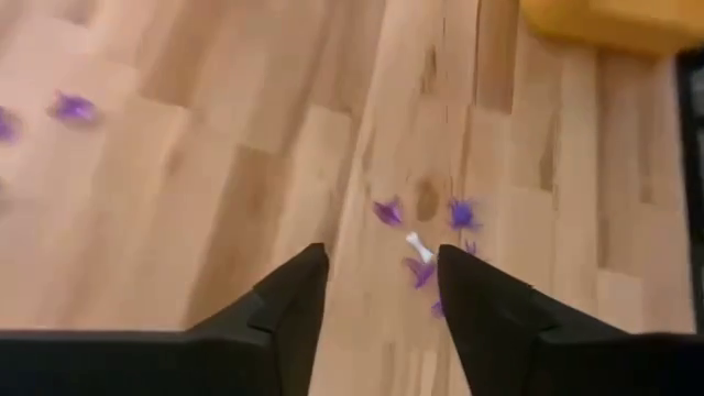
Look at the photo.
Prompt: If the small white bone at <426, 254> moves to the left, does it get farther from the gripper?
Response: Nope

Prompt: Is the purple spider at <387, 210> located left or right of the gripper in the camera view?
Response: right

